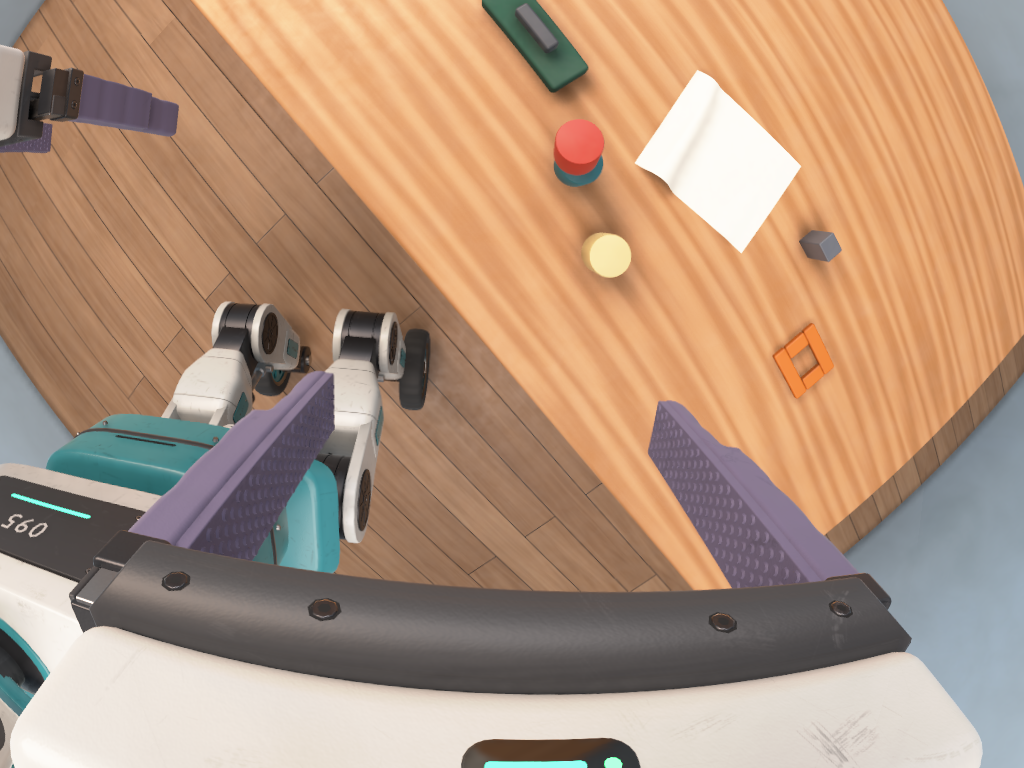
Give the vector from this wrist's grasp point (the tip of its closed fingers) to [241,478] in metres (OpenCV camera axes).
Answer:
(-0.059, 0.011, -0.092)

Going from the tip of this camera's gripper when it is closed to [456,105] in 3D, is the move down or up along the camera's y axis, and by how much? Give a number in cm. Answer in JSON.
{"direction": "up", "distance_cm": 35.0}

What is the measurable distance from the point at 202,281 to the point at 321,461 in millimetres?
940

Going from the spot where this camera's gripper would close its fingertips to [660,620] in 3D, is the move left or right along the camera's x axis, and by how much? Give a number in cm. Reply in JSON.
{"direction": "right", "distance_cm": 2.8}

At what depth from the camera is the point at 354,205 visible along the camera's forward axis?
4.293 feet

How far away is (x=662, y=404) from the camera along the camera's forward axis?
20.4cm

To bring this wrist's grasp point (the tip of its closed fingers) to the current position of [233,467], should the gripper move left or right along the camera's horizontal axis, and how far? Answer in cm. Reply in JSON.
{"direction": "left", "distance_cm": 6.3}

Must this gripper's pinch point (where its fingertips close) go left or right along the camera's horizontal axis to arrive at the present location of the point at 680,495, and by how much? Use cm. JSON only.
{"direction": "right", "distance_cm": 6.5}

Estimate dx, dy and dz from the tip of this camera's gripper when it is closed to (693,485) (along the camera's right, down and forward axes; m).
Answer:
(0.066, 0.021, -0.042)

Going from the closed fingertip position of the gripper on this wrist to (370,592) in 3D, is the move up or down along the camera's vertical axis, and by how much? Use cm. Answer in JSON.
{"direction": "down", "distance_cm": 1.8}

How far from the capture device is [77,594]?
6.6cm

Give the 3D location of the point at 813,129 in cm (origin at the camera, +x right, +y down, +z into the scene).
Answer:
(42.2, -35.6, 60.0)

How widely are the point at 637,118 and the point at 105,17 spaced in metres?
1.725

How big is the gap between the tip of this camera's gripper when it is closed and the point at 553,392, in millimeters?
497

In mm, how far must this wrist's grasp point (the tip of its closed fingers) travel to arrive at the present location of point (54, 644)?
331

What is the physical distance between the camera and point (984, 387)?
1592 mm

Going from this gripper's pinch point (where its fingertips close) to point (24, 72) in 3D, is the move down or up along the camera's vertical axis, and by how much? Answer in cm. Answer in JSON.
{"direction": "up", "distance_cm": 16.9}

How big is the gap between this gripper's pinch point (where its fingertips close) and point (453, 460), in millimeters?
1369

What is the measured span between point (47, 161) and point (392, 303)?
4.395ft

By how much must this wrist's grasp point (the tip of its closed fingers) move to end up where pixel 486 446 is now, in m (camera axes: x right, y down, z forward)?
(-0.068, 0.170, 1.333)
